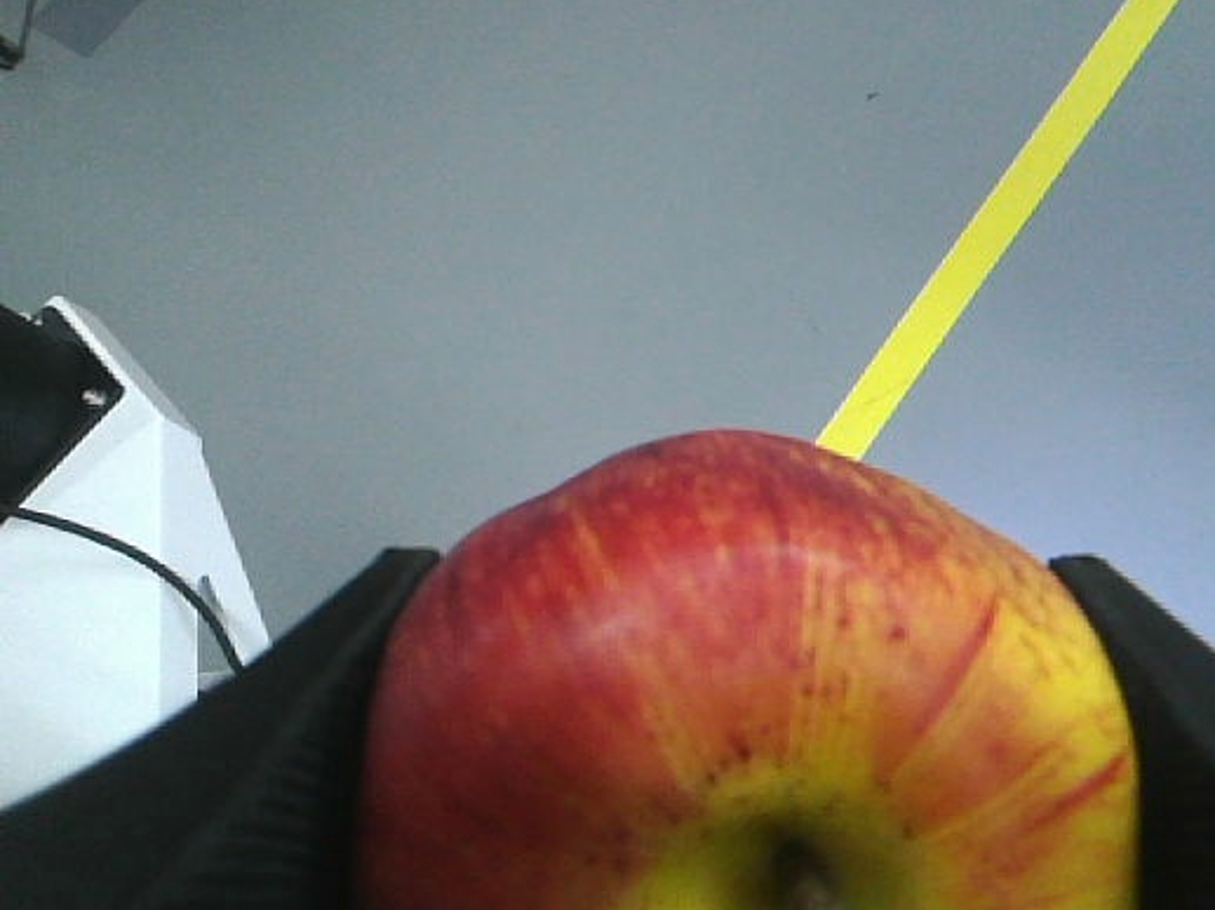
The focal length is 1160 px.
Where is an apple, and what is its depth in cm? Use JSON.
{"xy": [729, 694], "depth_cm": 9.0}
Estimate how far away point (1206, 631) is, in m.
1.08
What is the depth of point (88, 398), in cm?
55.5
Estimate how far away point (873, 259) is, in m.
1.36
